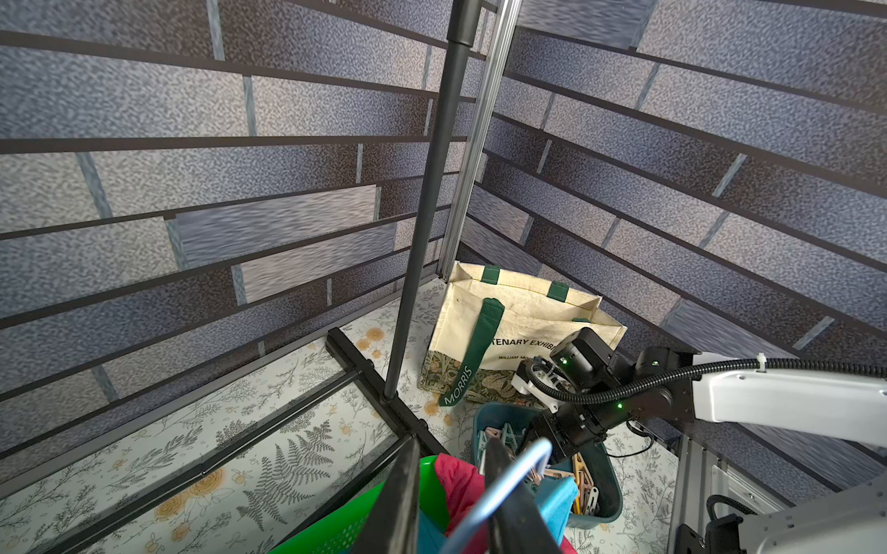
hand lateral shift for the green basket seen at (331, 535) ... 134 millimeters to the left
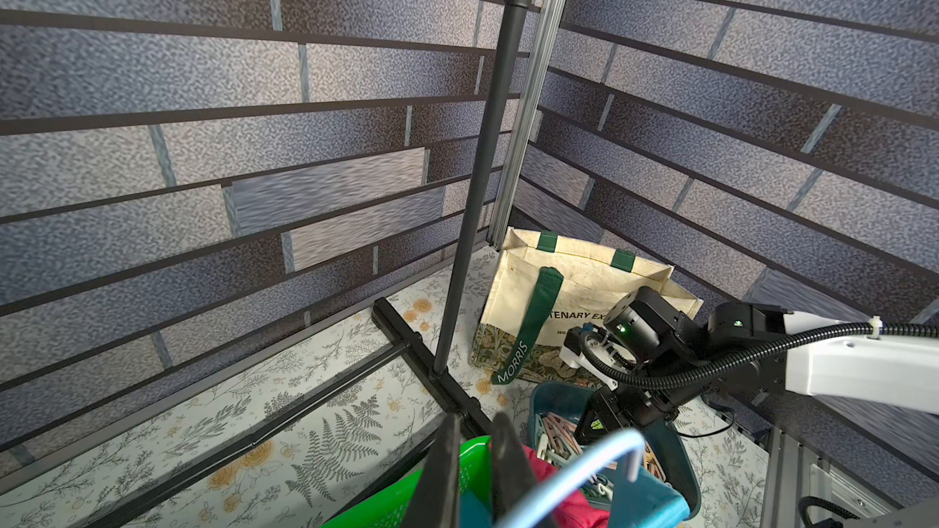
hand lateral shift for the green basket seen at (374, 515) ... 104 millimeters to the left
